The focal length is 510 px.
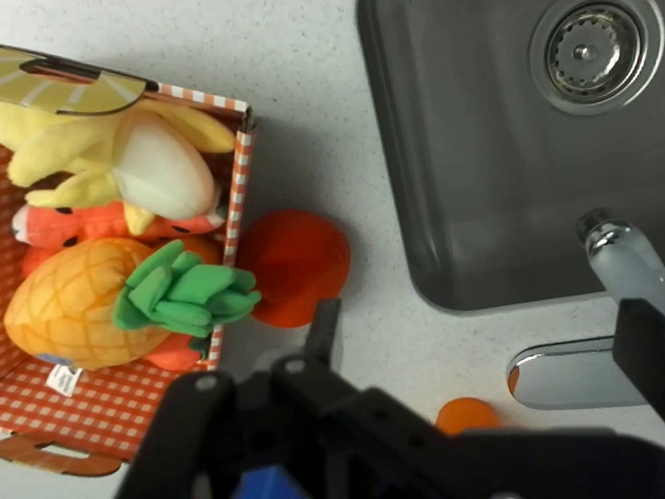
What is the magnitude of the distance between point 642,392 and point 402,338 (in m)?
0.280

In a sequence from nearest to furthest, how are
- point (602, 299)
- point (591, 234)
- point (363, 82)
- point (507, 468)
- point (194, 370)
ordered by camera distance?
point (507, 468) → point (591, 234) → point (363, 82) → point (602, 299) → point (194, 370)

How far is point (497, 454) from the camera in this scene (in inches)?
3.40

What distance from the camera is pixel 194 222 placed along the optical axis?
1.073ft

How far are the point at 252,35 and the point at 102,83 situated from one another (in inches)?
4.70

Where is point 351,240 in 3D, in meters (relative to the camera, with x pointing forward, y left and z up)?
(0.383, -0.015, 0.007)

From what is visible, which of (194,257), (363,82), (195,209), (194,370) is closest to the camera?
(194,257)

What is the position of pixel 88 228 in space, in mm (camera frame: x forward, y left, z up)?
(342, 156, 14)

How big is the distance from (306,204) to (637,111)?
0.268m

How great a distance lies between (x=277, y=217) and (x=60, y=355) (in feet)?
0.481

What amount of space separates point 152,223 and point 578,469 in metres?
0.297

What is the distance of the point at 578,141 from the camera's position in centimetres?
39.1

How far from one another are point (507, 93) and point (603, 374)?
9.09 inches

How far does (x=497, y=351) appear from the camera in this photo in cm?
40.4

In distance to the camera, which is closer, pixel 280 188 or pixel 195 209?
pixel 195 209

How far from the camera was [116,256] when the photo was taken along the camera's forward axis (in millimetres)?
304

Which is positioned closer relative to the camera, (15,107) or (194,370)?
(15,107)

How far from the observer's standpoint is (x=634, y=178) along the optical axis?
0.393 metres

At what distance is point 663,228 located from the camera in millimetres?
396

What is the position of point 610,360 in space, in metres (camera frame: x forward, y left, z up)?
(0.375, -0.215, -0.086)

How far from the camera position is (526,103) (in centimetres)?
38.2

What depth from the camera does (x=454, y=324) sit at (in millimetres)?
400

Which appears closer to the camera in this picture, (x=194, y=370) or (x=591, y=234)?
(x=591, y=234)
